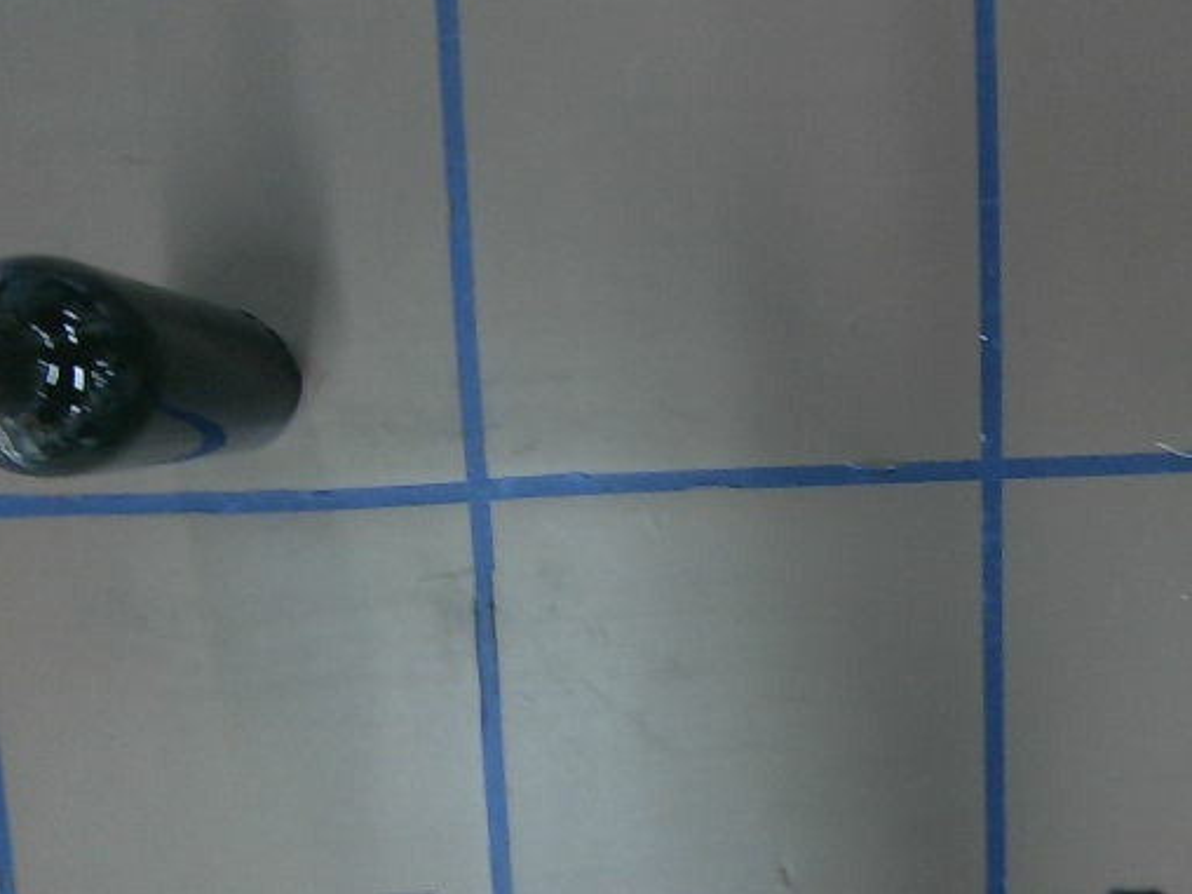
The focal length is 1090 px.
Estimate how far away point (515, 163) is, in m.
0.49
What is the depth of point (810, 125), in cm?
49.2
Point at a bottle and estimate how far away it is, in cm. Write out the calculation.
Position in the image: (66, 367)
Endpoints: (111, 275), (111, 465)
Apparent size = 465 - 275 = 190 px
Actual size ≈ 6.2 cm
Distance from the camera = focal length * actual size / apparent size = 1090 * 6.2 / 190 = 35.6 cm
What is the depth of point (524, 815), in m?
0.53
